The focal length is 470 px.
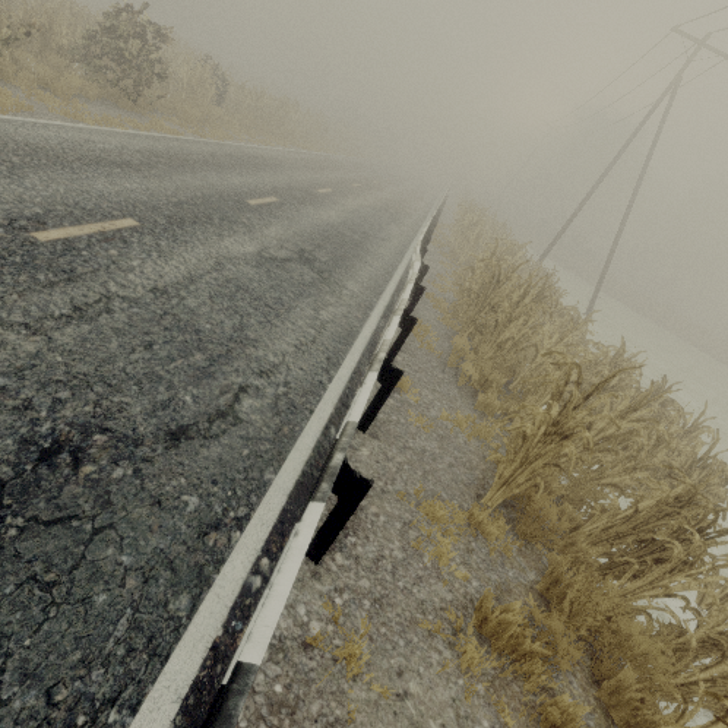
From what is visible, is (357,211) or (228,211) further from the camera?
(357,211)

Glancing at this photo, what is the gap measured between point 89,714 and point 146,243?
5440 millimetres

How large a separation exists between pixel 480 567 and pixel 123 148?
32.8ft

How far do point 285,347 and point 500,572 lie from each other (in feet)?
11.2

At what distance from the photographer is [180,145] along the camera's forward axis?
1205cm

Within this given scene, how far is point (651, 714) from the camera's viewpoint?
374 cm

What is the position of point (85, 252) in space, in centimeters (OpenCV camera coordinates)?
(-317, -126, 516)

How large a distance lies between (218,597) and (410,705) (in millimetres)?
1454

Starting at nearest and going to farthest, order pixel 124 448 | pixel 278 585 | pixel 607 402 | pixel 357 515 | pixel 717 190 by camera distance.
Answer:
pixel 278 585 < pixel 124 448 < pixel 357 515 < pixel 607 402 < pixel 717 190

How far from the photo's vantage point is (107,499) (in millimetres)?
2903

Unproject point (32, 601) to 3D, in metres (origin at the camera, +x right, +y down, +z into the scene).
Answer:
(-1.68, 1.21, 2.25)

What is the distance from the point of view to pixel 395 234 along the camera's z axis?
53.2 ft

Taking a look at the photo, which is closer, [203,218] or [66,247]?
[66,247]

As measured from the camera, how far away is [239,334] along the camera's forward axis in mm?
5431

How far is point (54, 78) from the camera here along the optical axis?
1136cm

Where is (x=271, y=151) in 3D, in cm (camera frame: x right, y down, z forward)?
(-376, -846, 1868)

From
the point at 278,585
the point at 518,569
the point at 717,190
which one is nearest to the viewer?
the point at 278,585

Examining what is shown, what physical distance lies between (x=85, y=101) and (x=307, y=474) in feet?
42.6

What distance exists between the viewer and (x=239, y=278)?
6.68 meters

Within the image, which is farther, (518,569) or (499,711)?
(518,569)
